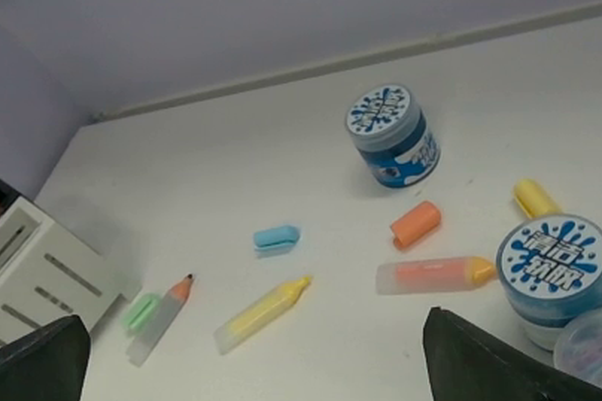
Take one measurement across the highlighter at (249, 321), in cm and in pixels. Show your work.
True size ≈ 10.5 cm
Edge pixels: (216, 344), (310, 279)
Apparent size = √((310 − 216)² + (344 − 279)²) = 114 px
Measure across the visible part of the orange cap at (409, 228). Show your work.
True size ≈ 4.3 cm
Edge pixels: (393, 240), (436, 208)
Apparent size = √((436 − 393)² + (240 − 208)²) = 54 px
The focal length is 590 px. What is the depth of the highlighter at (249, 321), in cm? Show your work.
Depth = focal length × true size ÷ apparent size = 590 × 10.5 ÷ 114 = 54.3 cm
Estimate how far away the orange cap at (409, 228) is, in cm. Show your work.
Depth = focal length × true size ÷ apparent size = 590 × 4.3 ÷ 54 = 47.0 cm
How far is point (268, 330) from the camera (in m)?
0.52
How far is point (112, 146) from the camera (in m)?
0.89
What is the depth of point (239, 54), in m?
0.79
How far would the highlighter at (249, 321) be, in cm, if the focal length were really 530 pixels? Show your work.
Depth = focal length × true size ÷ apparent size = 530 × 10.5 ÷ 114 = 48.8 cm
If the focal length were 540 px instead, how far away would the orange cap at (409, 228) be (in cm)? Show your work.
Depth = focal length × true size ÷ apparent size = 540 × 4.3 ÷ 54 = 43.0 cm
